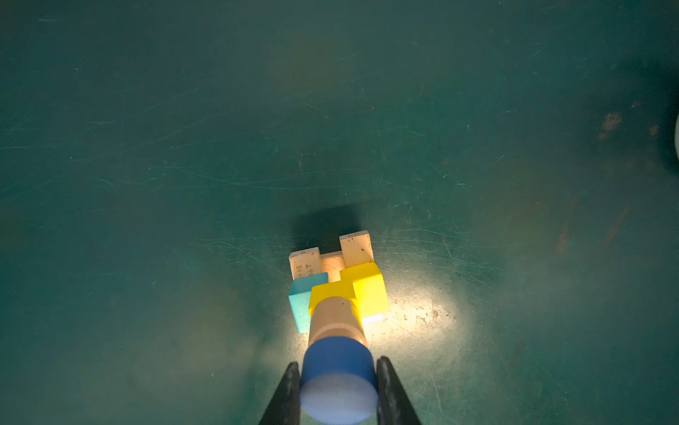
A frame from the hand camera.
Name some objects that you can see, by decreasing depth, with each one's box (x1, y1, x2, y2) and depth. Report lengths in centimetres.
natural wooden block: [320, 251, 346, 282]; 20.8 cm
natural wooden block: [340, 231, 374, 268]; 20.0 cm
natural wooden block: [289, 247, 322, 279]; 20.0 cm
yellow wooden block: [309, 262, 389, 321]; 17.5 cm
teal wooden block: [289, 273, 329, 334]; 17.4 cm
natural wooden cylinder: [309, 297, 367, 347]; 13.1 cm

